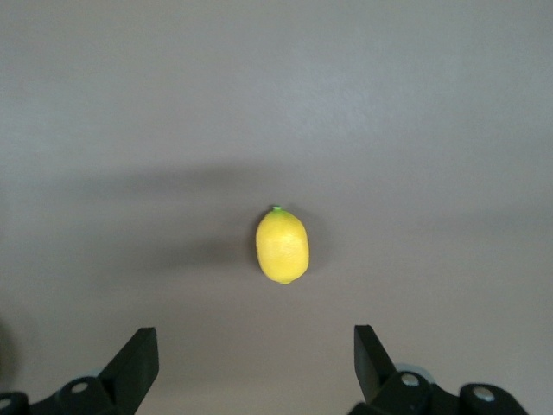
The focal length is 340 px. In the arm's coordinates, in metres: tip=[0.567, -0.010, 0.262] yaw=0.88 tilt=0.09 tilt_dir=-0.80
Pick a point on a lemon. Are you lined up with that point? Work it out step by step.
Lemon: at (281, 235)
Going straight down, the gripper lands at: (269, 220)
Gap right in the image ~ 0.014 m
Gap up in the image ~ -0.013 m
Image right, in the arm's axes = (cos(yaw), sin(yaw)) = (cos(0.88), sin(0.88)) = (0.637, 0.771)
Image up, in the arm's axes = (-sin(yaw), cos(yaw)) = (-0.771, 0.637)
Move = gap right * image right + gap up * image up = 0.014 * (0.637, 0.771) + (-0.013) * (-0.771, 0.637) = (0.019, 0.003) m
New position = tip + move = (0.567, -0.010) + (0.019, 0.003) = (0.586, -0.007) m
Distance to move = sqrt(0.019**2 + 0.003**2) = 0.019 m
Lined up (within 0.02 m)? 0.019 < 0.02, so yes
